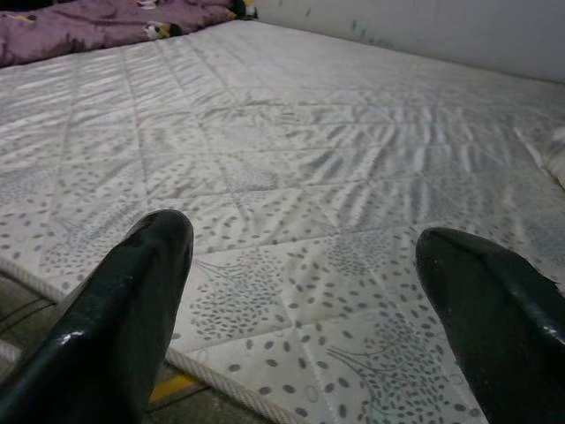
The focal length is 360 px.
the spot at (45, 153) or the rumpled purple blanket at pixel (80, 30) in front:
the spot at (45, 153)
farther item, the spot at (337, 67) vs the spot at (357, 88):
the spot at (337, 67)
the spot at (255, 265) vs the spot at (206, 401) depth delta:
3.8 inches
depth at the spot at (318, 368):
10.4 inches
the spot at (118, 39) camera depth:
36.4 inches
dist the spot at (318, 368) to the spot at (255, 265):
4.5 inches
